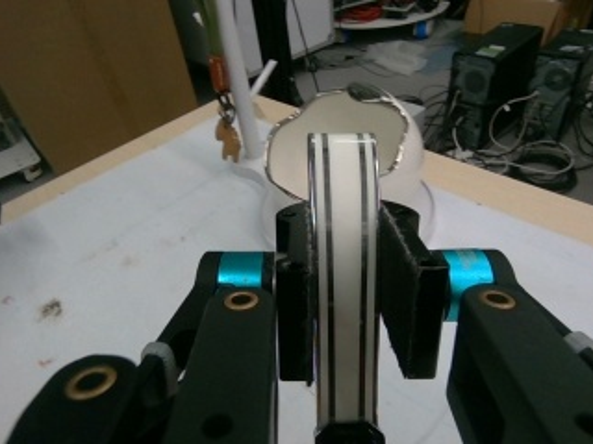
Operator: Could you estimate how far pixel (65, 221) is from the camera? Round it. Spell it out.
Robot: Forty-five centimetres
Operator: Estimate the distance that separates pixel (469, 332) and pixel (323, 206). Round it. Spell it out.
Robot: Four centimetres
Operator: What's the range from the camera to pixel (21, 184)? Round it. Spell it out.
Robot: One hundred eighty-one centimetres
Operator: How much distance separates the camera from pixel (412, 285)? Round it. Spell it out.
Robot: Eight centimetres
